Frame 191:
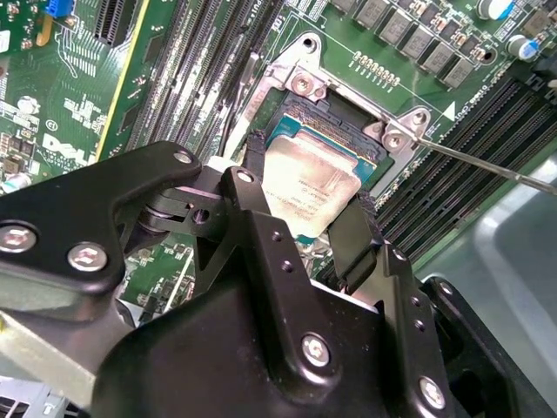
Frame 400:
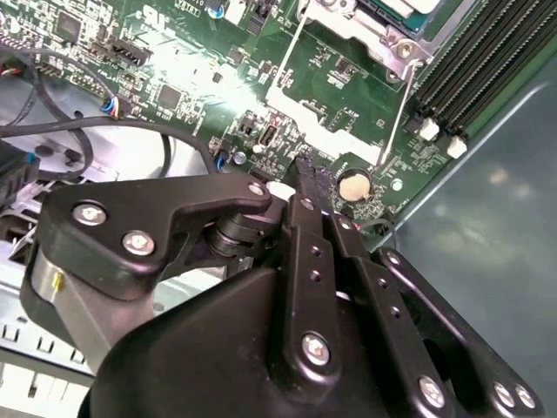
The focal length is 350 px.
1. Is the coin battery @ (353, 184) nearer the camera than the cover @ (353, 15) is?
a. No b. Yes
a. No
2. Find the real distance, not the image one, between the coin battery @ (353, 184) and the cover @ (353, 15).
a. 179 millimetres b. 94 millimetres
b. 94 millimetres
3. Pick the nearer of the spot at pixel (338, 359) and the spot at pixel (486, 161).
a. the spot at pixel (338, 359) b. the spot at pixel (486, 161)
a. the spot at pixel (338, 359)
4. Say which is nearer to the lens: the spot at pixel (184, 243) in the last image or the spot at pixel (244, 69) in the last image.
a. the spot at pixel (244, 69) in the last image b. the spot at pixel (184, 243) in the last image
b. the spot at pixel (184, 243) in the last image
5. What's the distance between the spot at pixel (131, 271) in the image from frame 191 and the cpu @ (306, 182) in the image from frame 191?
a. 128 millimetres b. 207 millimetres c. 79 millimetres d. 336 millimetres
a. 128 millimetres
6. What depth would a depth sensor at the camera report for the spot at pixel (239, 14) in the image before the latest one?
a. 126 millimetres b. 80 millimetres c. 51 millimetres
a. 126 millimetres
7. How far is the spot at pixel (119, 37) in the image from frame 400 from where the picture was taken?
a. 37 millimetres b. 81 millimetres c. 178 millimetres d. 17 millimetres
c. 178 millimetres
